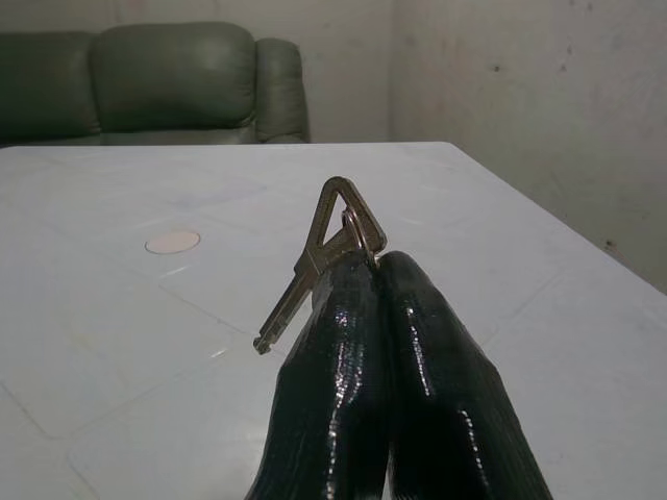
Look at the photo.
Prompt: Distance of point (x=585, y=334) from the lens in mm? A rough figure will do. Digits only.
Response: 266

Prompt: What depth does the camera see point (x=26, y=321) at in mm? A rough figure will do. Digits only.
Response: 288

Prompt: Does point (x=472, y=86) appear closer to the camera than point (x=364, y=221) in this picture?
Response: no

